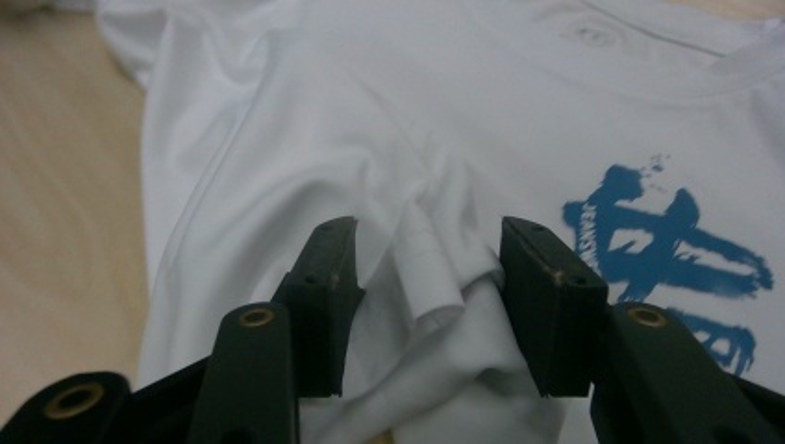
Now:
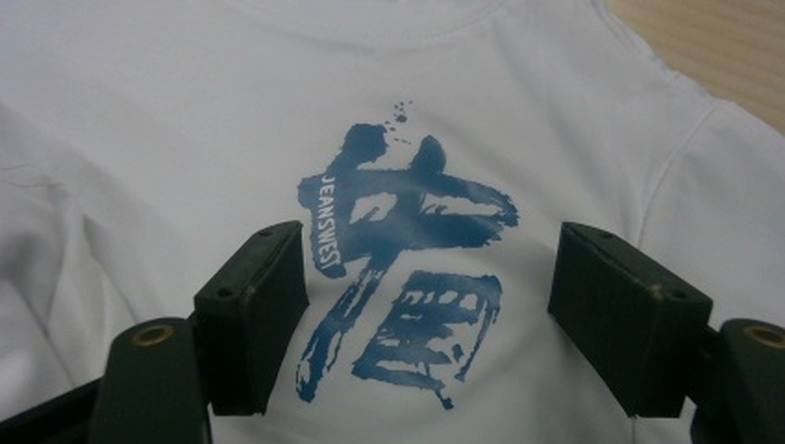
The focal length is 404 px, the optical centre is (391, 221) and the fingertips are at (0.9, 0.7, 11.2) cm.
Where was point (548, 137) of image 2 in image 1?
out of view
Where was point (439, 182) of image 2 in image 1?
[693, 233]
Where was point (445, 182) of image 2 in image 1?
[698, 235]
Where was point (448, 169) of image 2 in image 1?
[702, 224]
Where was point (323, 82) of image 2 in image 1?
[585, 124]
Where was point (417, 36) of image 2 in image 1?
[673, 97]
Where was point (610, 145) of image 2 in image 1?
out of view
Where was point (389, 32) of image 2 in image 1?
[646, 90]
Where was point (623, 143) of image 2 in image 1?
out of view
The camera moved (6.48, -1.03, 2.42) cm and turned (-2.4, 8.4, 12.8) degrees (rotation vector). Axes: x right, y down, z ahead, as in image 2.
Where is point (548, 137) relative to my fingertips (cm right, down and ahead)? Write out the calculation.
Same point in image 1: out of view, so can't triangulate
Depth by eye ≈ 12.9 cm
Right of the camera = (x - centre x) * depth / focal length = (548 - 391) * 12.9 / 404 = 5.0 cm
Down from the camera = (y - centre y) * depth / focal length = (137 - 221) * 12.9 / 404 = -2.7 cm
Offset = (right, down, depth) - fingertips = (5.0, -2.7, 12.9) - (0.9, 0.7, 11.2) = (4.1, -3.4, 1.7) cm
Is that point where the fingertips would close? no
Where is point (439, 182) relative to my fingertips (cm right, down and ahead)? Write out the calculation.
Same point in image 1: (693, 233)
Lens distortion: small
Corrected for the turn = (693, 233) rotated by (2.4, -8.4, -12.8) degrees = (604, 161)
Shift in x = 604 - 439 = 165 px
Pixels from centre = 604 - 391 = 213 px
Depth = (focal length * move right - pixels from centre * move ahead) / shift = (404 * 6.48 - 213 * 2.42) / 165 = (2617.92 - 515.46) / 165 = 2102.46 / 165 = 12.7 cm
Right of the camera = (x - centre x) * depth / focal length = (439 - 391) * 12.7 / 404 = 1.5 cm
Down from the camera = (y - centre y) * depth / focal length = (182 - 221) * 12.7 / 404 = -1.2 cm
Offset = (right, down, depth) - fingertips = (1.5, -1.2, 12.7) - (0.9, 0.7, 11.2) = (0.6, -1.9, 1.5) cm
Is that point where the fingertips would close? no
